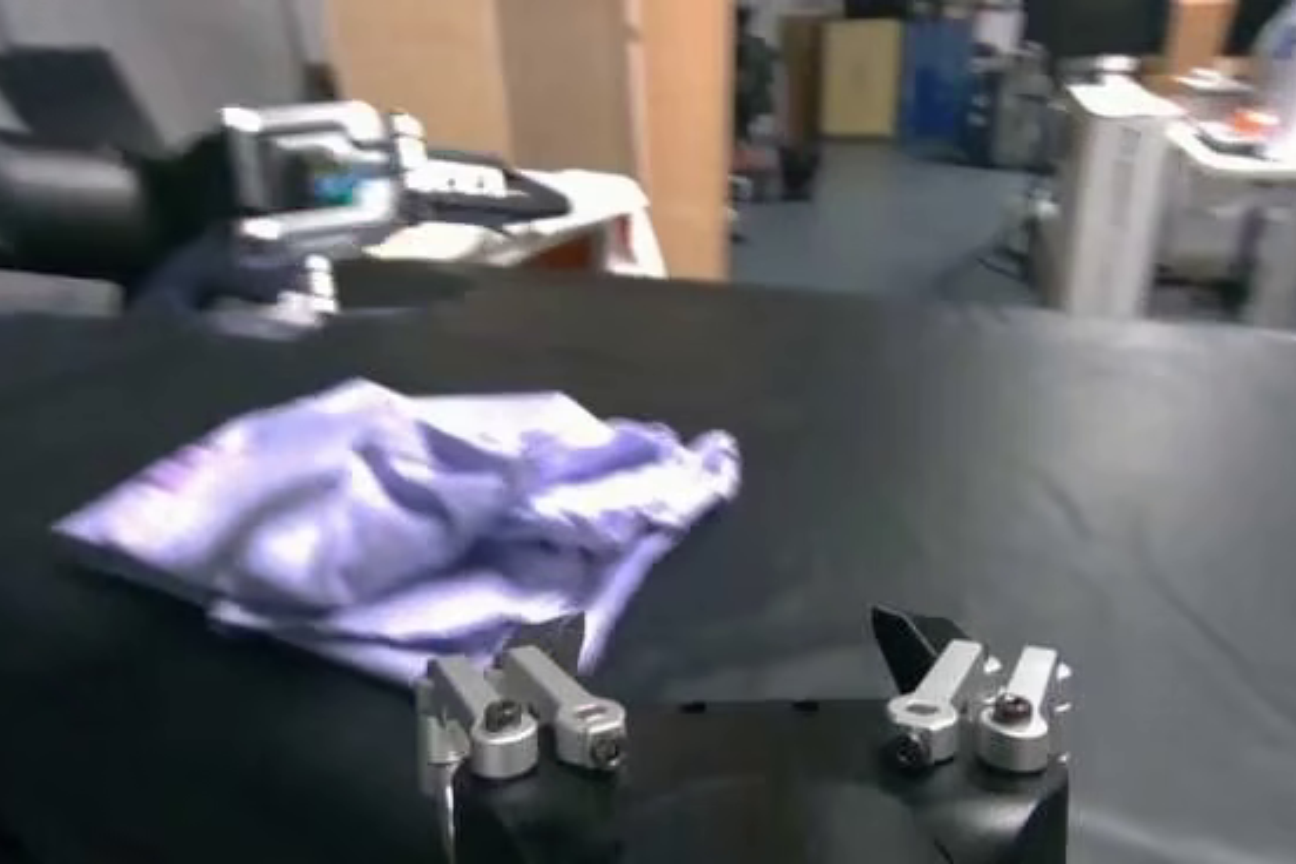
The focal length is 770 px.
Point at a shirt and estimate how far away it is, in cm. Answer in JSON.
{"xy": [397, 520], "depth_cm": 30.7}
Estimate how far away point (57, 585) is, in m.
0.378
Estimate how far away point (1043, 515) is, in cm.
38.9
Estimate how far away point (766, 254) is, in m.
3.917
